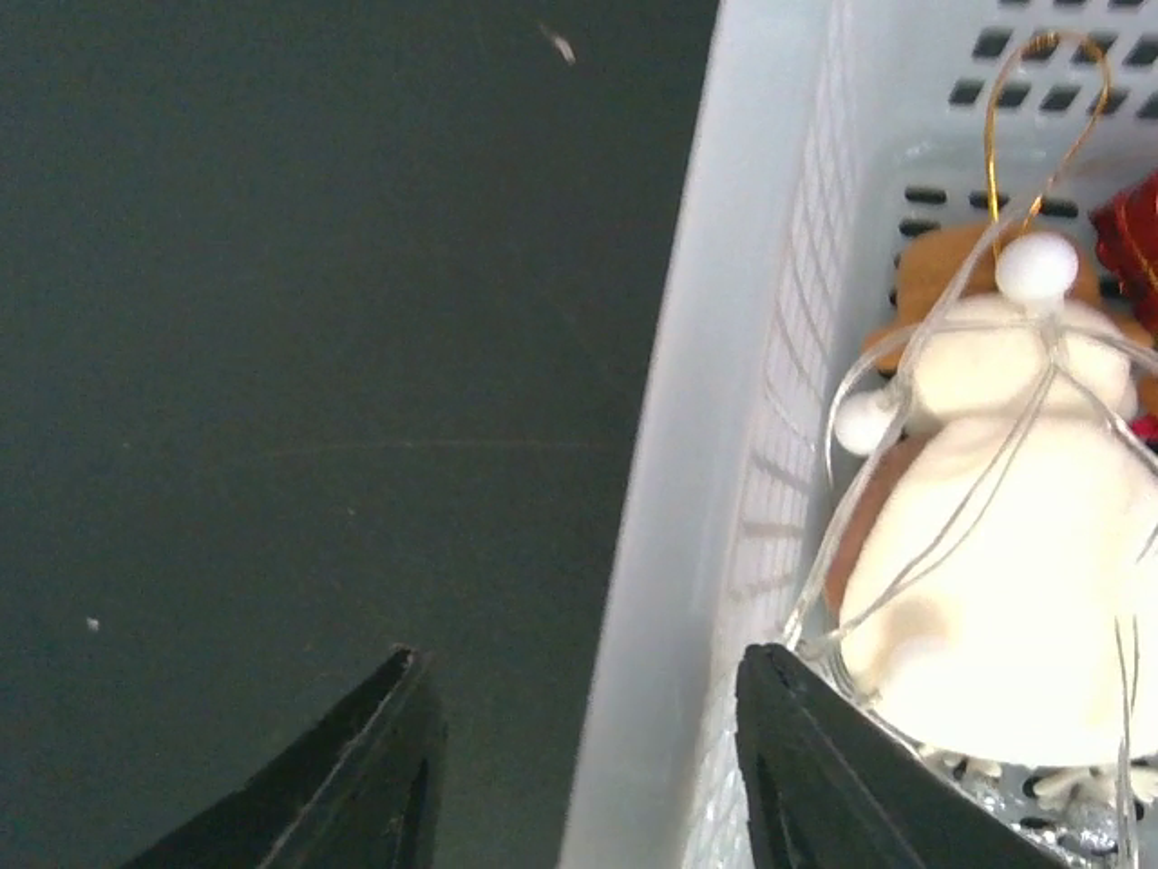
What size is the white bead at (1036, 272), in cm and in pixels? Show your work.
Real size ≈ 1.6 cm
Edge pixels: (1036, 232), (1036, 305)
Size in pixels = 305 − 232 = 73 px
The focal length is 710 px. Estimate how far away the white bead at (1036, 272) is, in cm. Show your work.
Depth = focal length × real size / size in pixels = 710 × 1.6 / 73 = 15.6 cm
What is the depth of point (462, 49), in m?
0.216
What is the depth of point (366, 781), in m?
0.067
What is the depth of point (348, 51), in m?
0.222
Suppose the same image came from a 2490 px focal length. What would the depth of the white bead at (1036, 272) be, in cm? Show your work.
Depth = focal length × real size / size in pixels = 2490 × 1.6 / 73 = 54.6 cm
